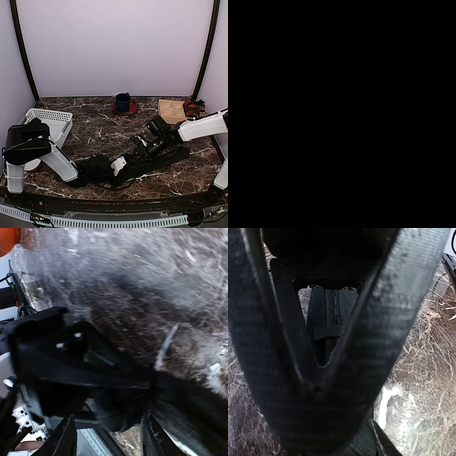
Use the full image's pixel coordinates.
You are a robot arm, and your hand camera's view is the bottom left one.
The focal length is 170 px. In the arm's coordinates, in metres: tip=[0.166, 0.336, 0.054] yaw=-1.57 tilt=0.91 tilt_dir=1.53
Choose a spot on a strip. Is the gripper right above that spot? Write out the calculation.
Strip: at (214, 410)
Going straight down, the gripper lands at: (131, 408)
Offset right in the picture ≈ 0.044 m
Offset up in the picture ≈ 0.014 m
Picture right, in the arm's axes = (cos(yaw), sin(yaw)) = (cos(-1.57), sin(-1.57)) = (0.001, -1.000)
Picture up, in the arm's axes = (-sin(yaw), cos(yaw)) = (1.000, 0.001)
Move = offset right · picture right + offset up · picture up = 0.044 · (0.001, -1.000) + 0.014 · (1.000, 0.001) = (0.014, -0.044) m
Target = tip + move = (0.166, 0.336) + (0.014, -0.044) = (0.180, 0.292) m
Length of the move = √(0.014² + (-0.044)²) = 0.046 m
Lined up (within 0.02 m)? 0.046 ≥ 0.02, so no
